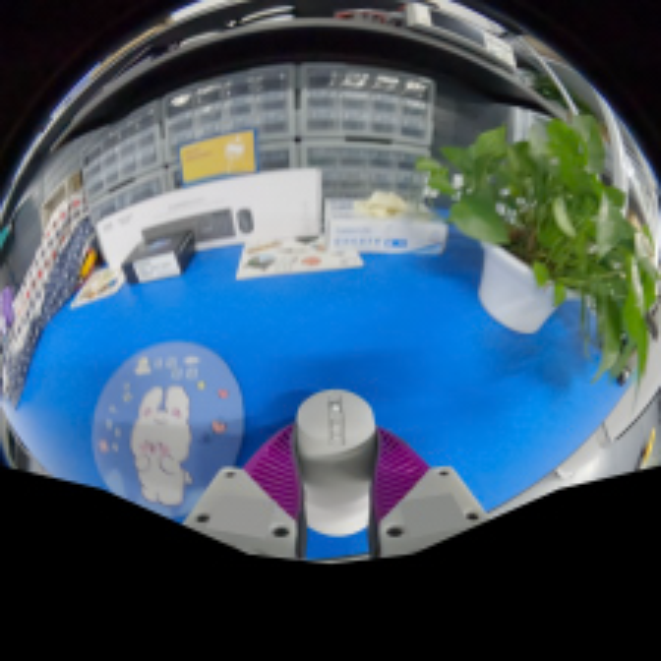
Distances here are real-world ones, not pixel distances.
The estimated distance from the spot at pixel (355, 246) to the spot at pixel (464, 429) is 34 cm.
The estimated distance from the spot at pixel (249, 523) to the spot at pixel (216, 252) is 49 cm.
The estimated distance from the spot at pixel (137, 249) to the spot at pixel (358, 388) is 50 cm.
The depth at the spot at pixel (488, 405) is 23 cm.
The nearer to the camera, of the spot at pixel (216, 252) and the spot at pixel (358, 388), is the spot at pixel (358, 388).
